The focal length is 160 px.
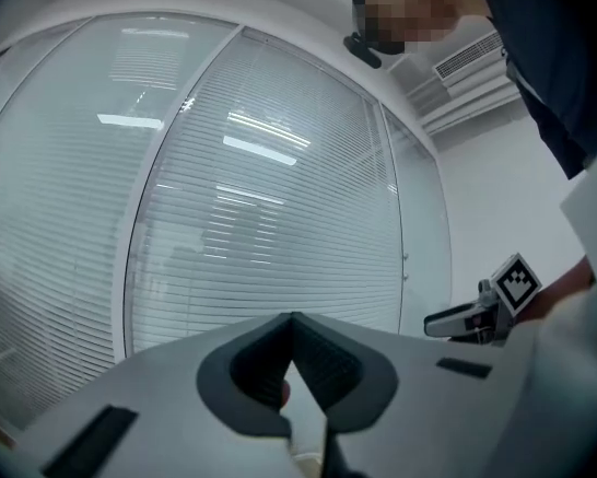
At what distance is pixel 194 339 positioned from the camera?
6.4 centimetres

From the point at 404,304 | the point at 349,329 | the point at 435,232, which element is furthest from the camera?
the point at 435,232

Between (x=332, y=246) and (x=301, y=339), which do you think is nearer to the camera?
(x=301, y=339)

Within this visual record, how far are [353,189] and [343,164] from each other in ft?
0.336

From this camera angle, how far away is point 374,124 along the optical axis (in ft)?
2.480

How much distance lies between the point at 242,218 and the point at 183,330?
30.5 centimetres

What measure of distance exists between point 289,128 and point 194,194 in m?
0.364

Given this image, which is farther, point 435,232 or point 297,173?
point 435,232

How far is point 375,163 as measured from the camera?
27.12 inches

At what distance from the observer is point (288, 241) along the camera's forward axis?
44.2 centimetres

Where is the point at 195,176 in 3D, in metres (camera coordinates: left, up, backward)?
(0.246, 0.150, -0.338)

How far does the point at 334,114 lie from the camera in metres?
0.597

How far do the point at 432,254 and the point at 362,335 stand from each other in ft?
3.904

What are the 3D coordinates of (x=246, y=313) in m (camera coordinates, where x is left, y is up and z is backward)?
(0.126, -0.184, -0.375)

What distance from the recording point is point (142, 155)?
26.8cm

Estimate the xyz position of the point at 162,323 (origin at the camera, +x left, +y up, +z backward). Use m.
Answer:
(0.302, -0.193, -0.280)

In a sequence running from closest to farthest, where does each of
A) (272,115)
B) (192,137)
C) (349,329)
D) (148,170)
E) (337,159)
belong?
(349,329), (148,170), (192,137), (272,115), (337,159)

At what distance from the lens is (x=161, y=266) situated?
11.55 inches

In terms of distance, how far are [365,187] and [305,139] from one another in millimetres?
304

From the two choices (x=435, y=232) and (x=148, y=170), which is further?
(x=435, y=232)

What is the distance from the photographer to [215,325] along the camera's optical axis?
13.31 inches

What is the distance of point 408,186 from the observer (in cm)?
82.8

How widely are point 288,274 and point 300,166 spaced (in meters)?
0.322
